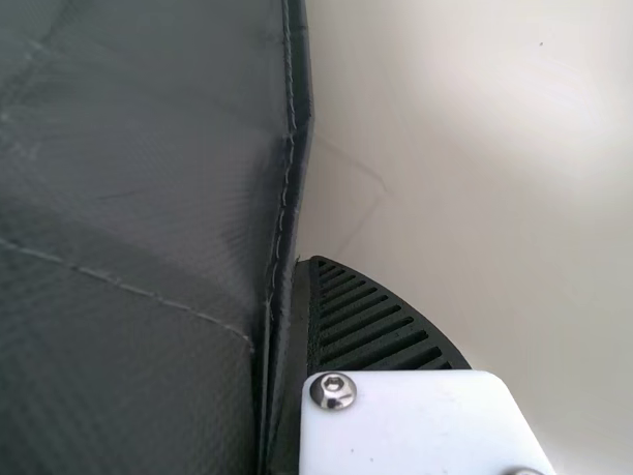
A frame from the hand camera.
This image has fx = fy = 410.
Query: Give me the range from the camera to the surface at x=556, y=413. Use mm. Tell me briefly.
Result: The estimated depth of the surface at x=556, y=413 from the camera is 111 millimetres.
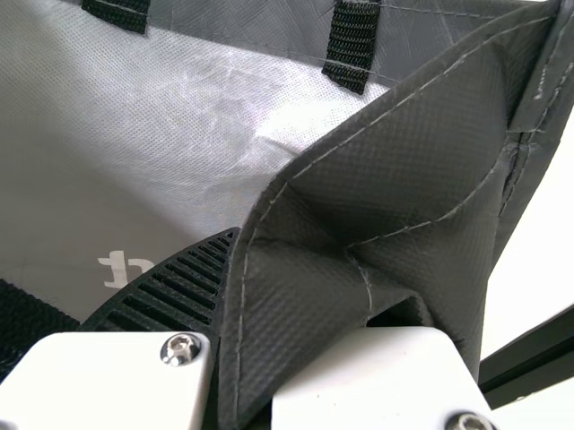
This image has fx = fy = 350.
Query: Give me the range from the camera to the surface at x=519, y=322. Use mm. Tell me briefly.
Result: The estimated depth of the surface at x=519, y=322 from the camera is 300 millimetres.
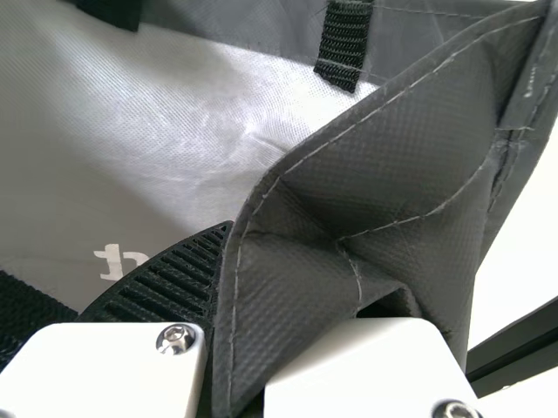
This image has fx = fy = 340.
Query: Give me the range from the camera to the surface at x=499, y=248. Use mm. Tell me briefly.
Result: The estimated depth of the surface at x=499, y=248 from the camera is 281 millimetres.
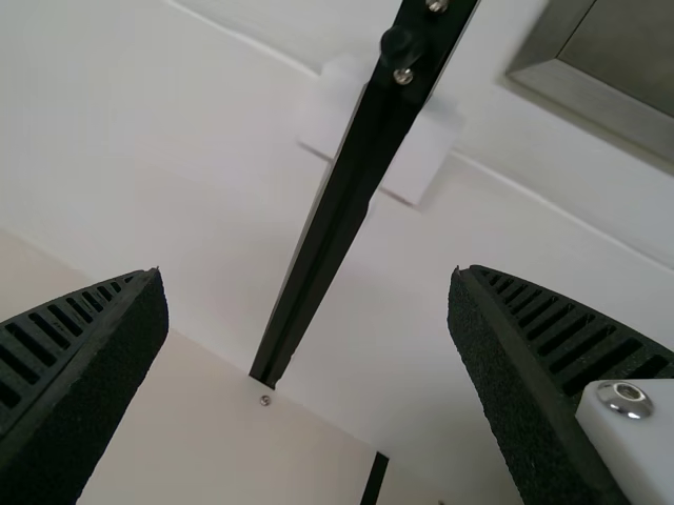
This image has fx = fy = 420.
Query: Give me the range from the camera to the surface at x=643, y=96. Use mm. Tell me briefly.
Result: The estimated depth of the surface at x=643, y=96 from the camera is 340 millimetres.
